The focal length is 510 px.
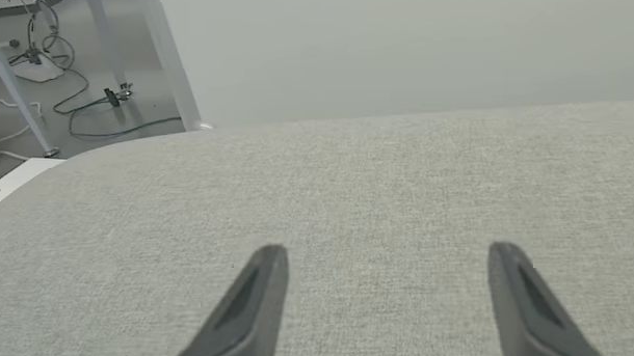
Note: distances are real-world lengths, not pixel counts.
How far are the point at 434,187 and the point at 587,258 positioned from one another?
95mm

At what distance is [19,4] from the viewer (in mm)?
2543

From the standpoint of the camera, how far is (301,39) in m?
0.627

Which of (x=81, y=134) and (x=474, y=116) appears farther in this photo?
(x=81, y=134)

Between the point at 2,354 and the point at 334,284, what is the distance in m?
0.162

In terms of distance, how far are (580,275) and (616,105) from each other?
0.683 feet

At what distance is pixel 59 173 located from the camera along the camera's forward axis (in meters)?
0.431

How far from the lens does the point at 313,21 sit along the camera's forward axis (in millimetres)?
610

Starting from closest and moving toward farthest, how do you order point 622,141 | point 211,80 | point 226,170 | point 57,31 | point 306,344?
point 306,344, point 622,141, point 226,170, point 211,80, point 57,31

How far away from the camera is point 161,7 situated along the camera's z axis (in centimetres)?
64.8

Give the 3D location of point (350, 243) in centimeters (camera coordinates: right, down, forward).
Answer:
(1.8, 3.3, 25.7)

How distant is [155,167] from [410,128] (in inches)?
7.48

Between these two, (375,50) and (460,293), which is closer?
(460,293)

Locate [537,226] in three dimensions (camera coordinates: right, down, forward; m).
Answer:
(0.109, 0.024, 0.240)

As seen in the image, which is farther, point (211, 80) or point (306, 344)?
point (211, 80)

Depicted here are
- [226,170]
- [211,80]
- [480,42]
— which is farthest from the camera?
[211,80]

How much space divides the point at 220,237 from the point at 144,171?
5.07 inches

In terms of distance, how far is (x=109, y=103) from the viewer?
156.0 cm

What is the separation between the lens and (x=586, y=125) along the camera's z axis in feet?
1.087

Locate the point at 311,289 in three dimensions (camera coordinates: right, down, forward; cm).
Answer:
(-0.2, 5.2, 23.5)

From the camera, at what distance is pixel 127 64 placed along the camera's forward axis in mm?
1833

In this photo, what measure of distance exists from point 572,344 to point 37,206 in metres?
0.390

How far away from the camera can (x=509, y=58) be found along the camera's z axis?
1.896ft
